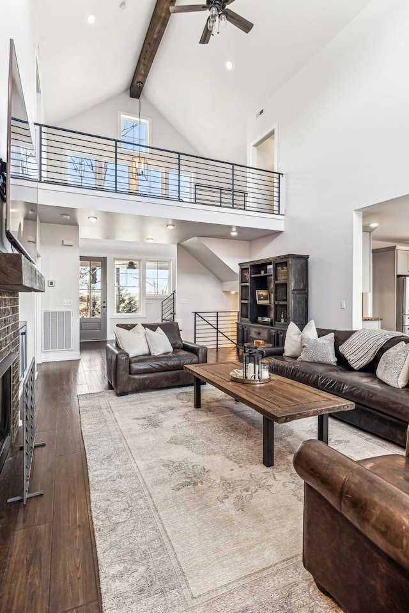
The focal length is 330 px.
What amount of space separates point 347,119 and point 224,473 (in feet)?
17.3

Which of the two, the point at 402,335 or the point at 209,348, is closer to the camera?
the point at 402,335

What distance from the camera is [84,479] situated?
220 cm

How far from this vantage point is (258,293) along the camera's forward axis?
6.79m

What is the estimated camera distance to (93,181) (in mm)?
8562

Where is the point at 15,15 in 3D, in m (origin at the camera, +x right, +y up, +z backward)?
(-1.47, 2.26, -2.56)

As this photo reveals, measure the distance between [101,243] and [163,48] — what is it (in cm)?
492

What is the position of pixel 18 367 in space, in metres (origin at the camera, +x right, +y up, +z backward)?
(-1.69, -0.55, -3.00)

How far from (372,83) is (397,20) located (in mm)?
677

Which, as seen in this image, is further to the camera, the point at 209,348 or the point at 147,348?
the point at 209,348

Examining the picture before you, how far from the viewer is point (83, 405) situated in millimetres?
3654

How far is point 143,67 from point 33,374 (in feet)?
24.4

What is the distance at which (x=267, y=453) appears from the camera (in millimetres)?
2309

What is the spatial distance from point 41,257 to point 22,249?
457 centimetres

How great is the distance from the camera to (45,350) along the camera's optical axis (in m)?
6.32

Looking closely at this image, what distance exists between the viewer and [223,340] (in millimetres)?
9133

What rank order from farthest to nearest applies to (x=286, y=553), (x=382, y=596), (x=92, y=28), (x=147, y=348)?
(x=92, y=28) → (x=147, y=348) → (x=286, y=553) → (x=382, y=596)

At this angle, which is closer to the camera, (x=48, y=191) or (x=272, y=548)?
(x=272, y=548)

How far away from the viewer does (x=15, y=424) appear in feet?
9.37

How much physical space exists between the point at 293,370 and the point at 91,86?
7.34m

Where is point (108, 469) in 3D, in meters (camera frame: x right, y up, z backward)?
(-0.67, -1.13, -2.29)

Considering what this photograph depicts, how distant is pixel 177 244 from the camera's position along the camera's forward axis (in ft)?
28.4

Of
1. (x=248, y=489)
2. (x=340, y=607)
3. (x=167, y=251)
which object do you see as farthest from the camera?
(x=167, y=251)
